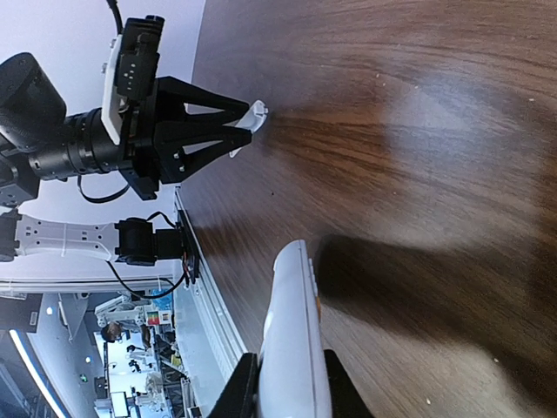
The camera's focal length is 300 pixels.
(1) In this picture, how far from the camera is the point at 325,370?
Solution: 2.6 inches
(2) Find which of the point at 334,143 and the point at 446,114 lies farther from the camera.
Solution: the point at 334,143
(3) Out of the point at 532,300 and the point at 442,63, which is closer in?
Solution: the point at 532,300
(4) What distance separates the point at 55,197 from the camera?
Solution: 23.6 inches
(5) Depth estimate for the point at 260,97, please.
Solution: 10.3 inches
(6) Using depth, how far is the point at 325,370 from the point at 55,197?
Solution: 31.5 inches
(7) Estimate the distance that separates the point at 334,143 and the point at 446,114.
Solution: 3.0 inches
